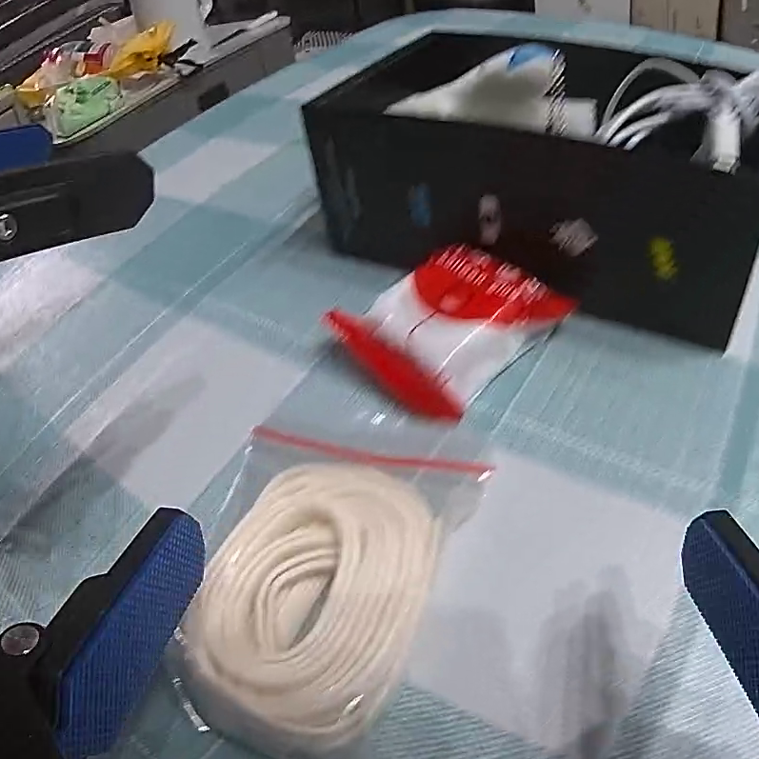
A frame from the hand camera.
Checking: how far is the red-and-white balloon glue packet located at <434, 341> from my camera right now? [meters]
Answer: 0.188 meters.
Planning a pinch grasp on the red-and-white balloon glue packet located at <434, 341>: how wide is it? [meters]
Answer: 0.060 meters.
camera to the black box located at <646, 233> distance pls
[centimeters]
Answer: 18.4 centimeters.
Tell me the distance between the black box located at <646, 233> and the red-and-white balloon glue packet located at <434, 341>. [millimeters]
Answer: 79 millimeters.
